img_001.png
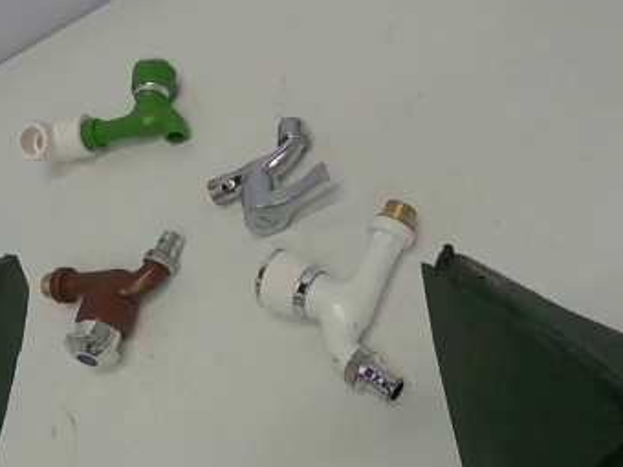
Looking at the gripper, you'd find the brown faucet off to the left in this shot.
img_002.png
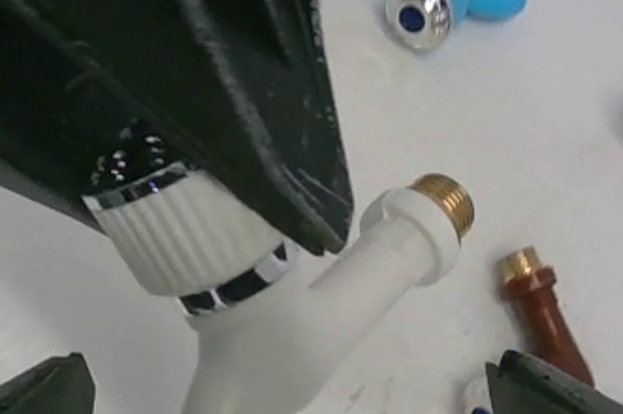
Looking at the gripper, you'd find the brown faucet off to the right in this shot.
